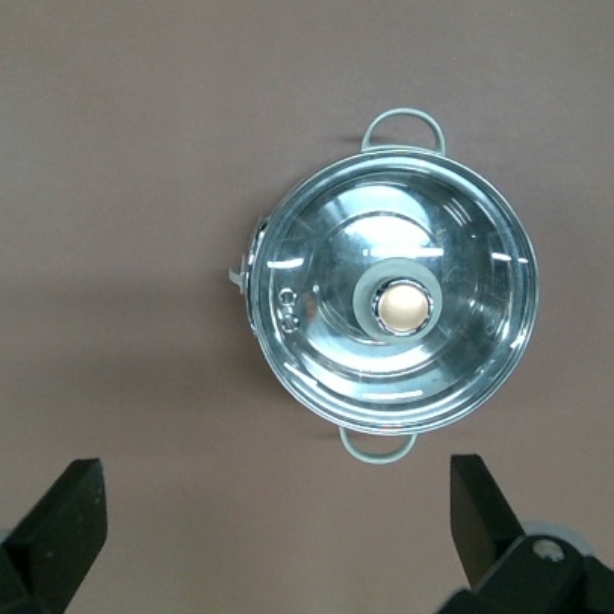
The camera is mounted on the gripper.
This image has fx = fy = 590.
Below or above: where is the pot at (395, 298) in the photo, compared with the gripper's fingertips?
above

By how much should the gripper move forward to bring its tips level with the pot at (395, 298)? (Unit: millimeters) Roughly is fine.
309 millimeters

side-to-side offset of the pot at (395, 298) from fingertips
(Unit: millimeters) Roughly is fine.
right 77 millimeters

